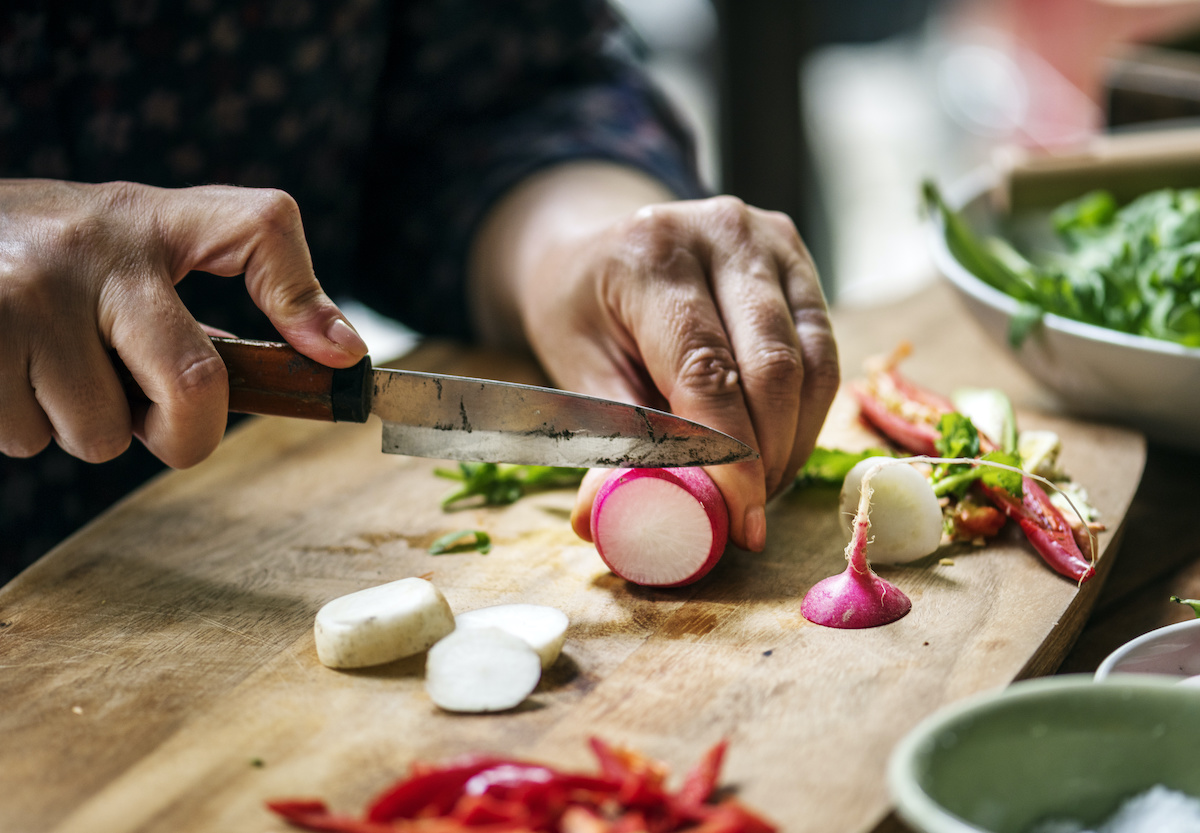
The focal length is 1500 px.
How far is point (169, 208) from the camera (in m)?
0.390
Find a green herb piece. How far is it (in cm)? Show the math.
Pixel: (505, 481)
Endpoints: (434, 473), (586, 472)
Apparent size = sqrt((586 - 434)^2 + (473 - 472)^2) = 152 px
Physical size ≈ 4.7 cm
Depth = focal length * physical size / apparent size = 1500 * 4.7 / 152 = 46.4 cm
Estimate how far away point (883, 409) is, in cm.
47.9
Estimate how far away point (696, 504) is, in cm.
39.8
